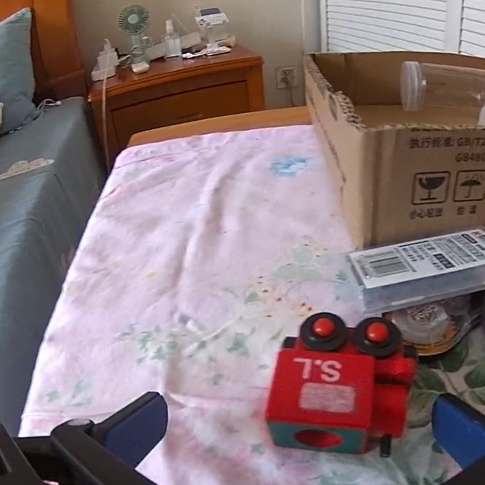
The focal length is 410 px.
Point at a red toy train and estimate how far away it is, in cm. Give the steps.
Pixel: (340, 382)
Edges: (273, 375), (408, 390)
Size in the image = sqrt((408 - 273)**2 + (390 - 375)**2) = 136 px
Actual size ~ 4.8 cm
Distance from the camera = focal length * actual size / size in the image = 410 * 4.8 / 136 = 14.5 cm
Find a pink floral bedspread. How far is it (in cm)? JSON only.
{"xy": [215, 240], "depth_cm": 24.9}
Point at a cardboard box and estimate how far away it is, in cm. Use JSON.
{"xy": [439, 175], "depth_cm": 19.3}
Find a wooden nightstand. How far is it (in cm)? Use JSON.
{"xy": [181, 90], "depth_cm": 94.7}
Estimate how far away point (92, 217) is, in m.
0.283
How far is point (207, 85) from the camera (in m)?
0.964
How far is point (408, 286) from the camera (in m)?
0.176
